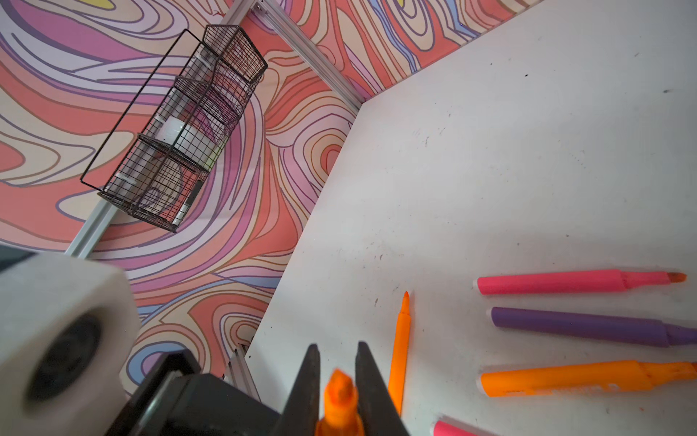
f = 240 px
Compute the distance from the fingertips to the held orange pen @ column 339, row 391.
About 2.1 cm
